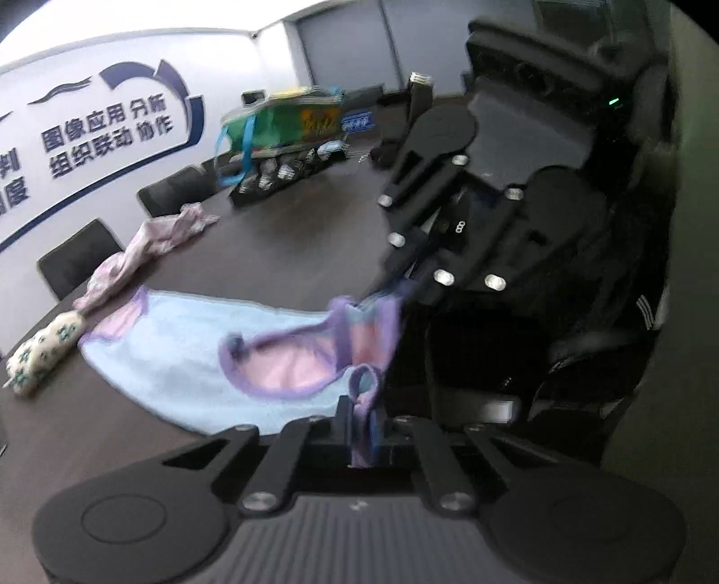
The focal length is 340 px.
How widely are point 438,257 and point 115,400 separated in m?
0.319

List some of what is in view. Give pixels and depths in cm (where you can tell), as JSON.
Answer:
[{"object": "crumpled pink garment", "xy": [148, 247], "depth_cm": 67.5}, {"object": "dark table", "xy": [292, 234], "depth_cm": 51.3}, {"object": "rolled patterned cloth", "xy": [41, 351]}, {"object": "light-blue garment", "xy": [188, 360]}]

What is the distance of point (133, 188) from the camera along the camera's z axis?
2.298m

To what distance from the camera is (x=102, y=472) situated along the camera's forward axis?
0.187 metres

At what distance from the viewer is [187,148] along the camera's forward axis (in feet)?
9.003

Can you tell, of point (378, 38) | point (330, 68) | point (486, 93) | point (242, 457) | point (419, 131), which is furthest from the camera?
point (330, 68)

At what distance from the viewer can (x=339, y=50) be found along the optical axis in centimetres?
331.4

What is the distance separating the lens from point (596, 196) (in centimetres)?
13.6

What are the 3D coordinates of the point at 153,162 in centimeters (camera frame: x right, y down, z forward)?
(-193.7, -152.7, 243.1)

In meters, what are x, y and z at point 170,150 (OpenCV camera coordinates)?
(-1.860, -1.713, 2.568)

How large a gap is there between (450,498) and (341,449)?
52 millimetres

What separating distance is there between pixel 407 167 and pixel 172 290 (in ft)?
1.371

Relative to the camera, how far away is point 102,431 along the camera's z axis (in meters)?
0.229

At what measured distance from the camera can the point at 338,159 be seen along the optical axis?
1142mm

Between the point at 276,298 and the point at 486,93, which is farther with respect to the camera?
the point at 276,298

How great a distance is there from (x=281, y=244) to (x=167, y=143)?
10.400 ft

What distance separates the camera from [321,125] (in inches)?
32.43

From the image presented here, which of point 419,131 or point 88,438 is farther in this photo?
point 88,438
